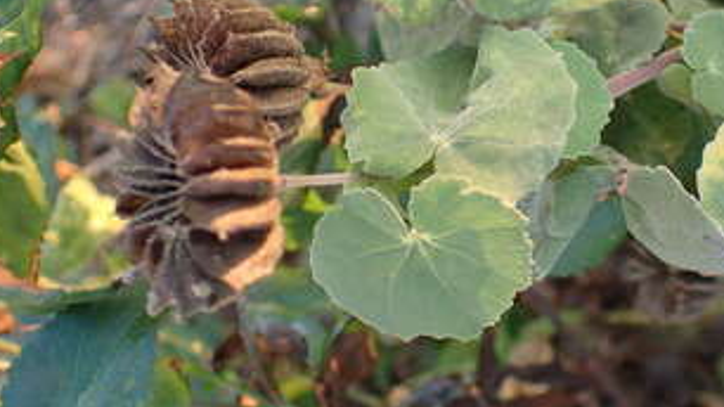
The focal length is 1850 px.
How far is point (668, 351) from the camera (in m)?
0.301
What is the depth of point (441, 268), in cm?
16.7
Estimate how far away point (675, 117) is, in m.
0.200
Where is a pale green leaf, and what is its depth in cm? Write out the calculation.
Location: (467, 114)
Endpoints: (344, 124), (573, 105)
Apparent size = √((573 - 344)² + (124 - 105)²) = 230 px
Physical size ≈ 2.1 cm
Depth = focal length × physical size / apparent size = 1850 × 2.1 / 230 = 16.9 cm
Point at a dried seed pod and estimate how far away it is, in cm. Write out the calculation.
Location: (199, 192)
Endpoints: (195, 74), (207, 308)
Apparent size = √((207 - 195)² + (308 - 74)²) = 234 px
Physical size ≈ 2.1 cm
Depth = focal length × physical size / apparent size = 1850 × 2.1 / 234 = 16.6 cm
